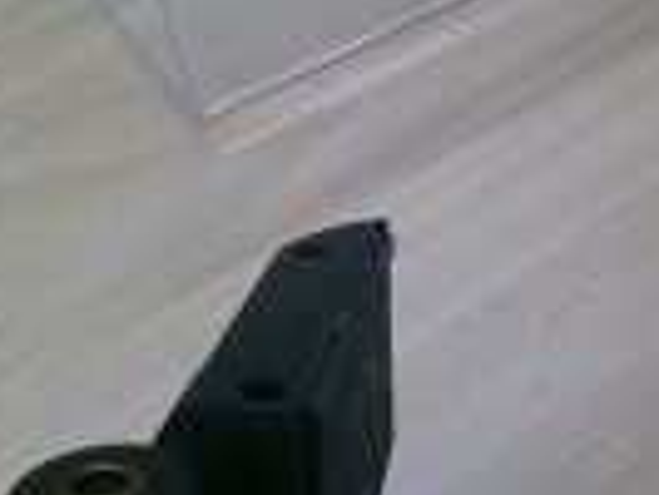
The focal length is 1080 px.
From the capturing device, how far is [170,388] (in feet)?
0.563

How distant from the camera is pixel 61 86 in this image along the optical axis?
0.216 metres

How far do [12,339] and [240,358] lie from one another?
0.348ft

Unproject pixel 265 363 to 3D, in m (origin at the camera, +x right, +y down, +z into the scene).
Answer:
(-0.005, 0.009, 0.084)

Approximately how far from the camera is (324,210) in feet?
0.624

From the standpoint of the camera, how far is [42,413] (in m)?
0.173

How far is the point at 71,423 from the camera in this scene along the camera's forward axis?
6.72 inches

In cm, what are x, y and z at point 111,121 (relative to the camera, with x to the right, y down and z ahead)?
(-3.8, -2.3, 20.9)

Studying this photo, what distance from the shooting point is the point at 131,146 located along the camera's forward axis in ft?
0.671

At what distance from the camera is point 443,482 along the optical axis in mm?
156

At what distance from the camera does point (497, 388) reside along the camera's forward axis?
0.538 ft

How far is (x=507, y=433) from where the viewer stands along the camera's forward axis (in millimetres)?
159

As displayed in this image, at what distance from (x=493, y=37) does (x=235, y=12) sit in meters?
0.051

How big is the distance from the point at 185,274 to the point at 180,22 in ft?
0.136

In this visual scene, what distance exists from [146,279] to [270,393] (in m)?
0.107

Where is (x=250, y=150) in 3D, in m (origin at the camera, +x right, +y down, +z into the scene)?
(-0.013, -0.017, 0.201)
